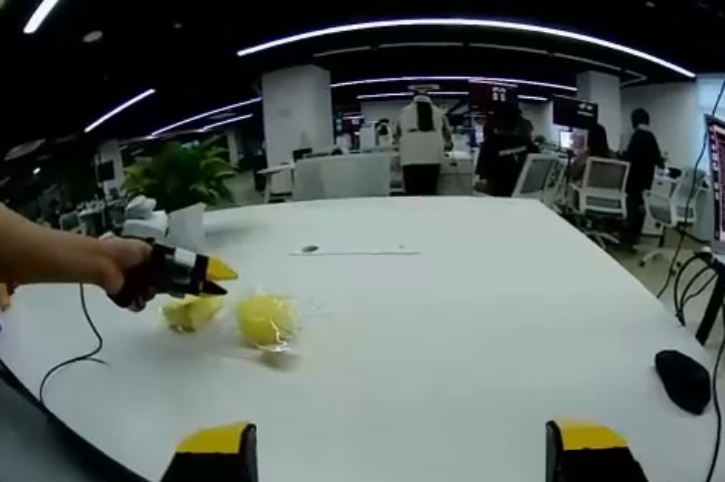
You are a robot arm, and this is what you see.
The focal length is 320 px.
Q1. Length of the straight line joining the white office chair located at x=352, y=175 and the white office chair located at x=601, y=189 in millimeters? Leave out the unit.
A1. 2137

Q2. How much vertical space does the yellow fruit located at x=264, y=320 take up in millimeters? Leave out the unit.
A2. 41

